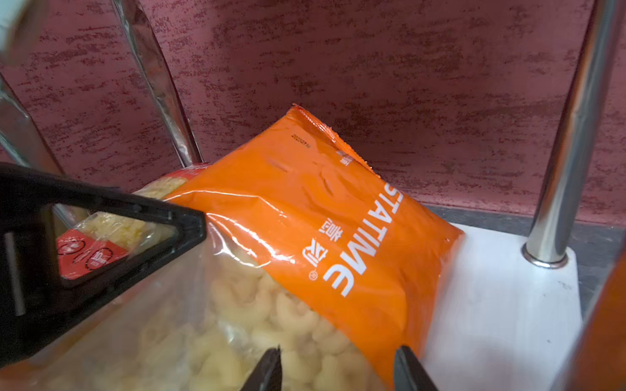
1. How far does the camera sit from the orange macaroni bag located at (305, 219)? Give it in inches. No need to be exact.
I'd say 6 inches.
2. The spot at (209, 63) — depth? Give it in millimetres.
Looks like 551 millimetres.
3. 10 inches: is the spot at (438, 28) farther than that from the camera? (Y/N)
Y
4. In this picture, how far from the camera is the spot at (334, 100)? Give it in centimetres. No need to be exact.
It's roughly 45 centimetres from the lens.
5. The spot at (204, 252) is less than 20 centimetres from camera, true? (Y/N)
Y
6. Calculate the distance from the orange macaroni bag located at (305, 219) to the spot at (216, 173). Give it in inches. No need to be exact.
I'd say 2 inches.
